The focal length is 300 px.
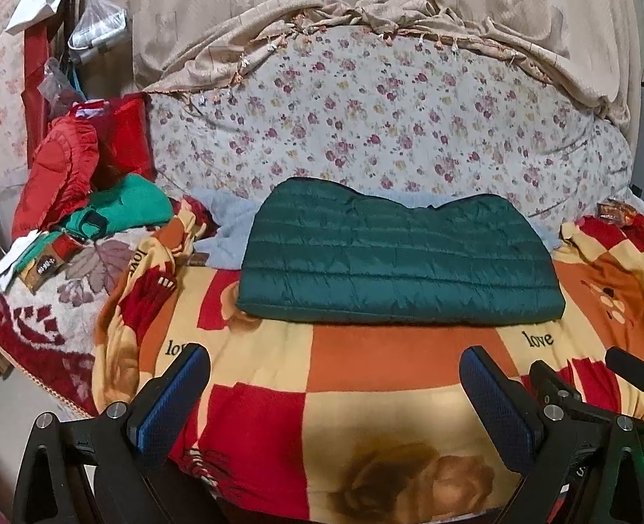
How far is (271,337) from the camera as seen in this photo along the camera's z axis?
0.352m

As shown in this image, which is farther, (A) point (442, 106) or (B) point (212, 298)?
(A) point (442, 106)

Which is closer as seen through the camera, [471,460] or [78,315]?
[471,460]

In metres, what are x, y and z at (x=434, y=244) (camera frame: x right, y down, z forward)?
(0.147, -0.024, 0.373)

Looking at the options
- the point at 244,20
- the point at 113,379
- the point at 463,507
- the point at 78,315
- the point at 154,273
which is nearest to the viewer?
the point at 463,507

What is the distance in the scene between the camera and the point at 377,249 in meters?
0.368

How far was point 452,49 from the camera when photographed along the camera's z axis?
22.80 inches

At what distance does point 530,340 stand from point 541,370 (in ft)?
0.782

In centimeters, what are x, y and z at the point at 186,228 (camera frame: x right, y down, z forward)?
(-28.0, -7.0, 57.1)

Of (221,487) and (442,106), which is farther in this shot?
(442,106)

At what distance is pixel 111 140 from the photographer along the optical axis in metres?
0.556

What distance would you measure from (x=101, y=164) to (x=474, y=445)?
0.865m

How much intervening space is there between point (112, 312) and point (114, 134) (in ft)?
1.553

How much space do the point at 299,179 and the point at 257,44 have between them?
1.469 feet

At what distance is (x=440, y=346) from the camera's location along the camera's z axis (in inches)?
13.32

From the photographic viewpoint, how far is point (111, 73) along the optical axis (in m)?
0.836

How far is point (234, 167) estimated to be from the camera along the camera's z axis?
69.2 centimetres

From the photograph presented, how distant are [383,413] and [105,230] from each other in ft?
1.800

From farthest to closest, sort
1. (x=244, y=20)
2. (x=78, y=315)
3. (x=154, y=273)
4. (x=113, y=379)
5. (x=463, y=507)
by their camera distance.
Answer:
(x=244, y=20)
(x=154, y=273)
(x=78, y=315)
(x=113, y=379)
(x=463, y=507)

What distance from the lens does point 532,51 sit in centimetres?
50.8

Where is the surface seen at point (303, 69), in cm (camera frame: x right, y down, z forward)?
(-5.0, -48.0, 64.1)

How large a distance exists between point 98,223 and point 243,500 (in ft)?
1.682

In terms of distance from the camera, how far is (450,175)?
64.1 centimetres
